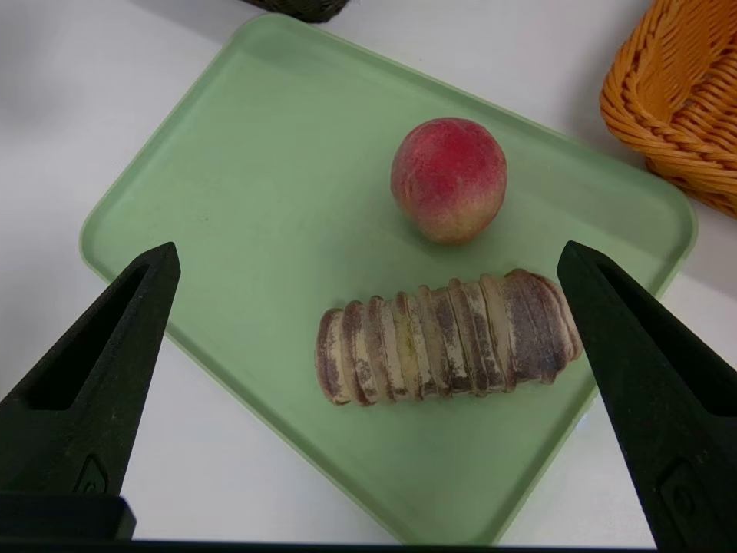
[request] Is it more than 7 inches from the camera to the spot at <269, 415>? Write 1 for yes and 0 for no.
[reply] 1
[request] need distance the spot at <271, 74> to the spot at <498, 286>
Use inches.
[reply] ~10.5 inches
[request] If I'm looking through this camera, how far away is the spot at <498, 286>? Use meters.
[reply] ~0.290 meters
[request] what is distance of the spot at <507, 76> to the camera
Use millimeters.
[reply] ~374 millimeters
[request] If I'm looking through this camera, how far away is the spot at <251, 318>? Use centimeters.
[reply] ~35.2 centimeters
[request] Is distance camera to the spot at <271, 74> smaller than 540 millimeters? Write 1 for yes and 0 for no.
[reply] 1
